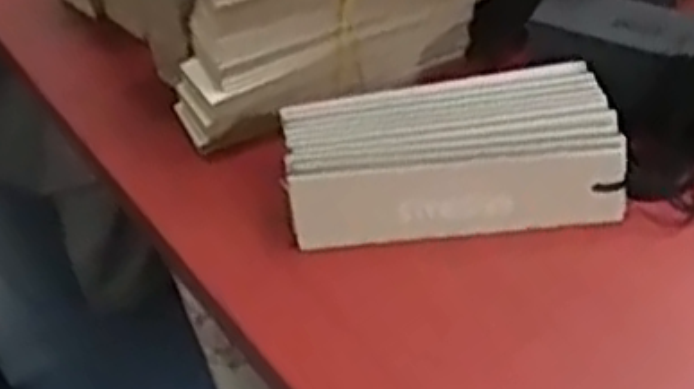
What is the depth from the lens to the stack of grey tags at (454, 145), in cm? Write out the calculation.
Edges: (283, 172), (624, 139)
Actual size across the view ≈ 13.6 cm
Size in the image = √((624 - 283)² + (172 - 139)²) = 343 px
Focal length ≈ 1120 px
Distance from the camera = focal length · actual size / size in the image = 1120 · 13.6 / 343 = 44.4 cm
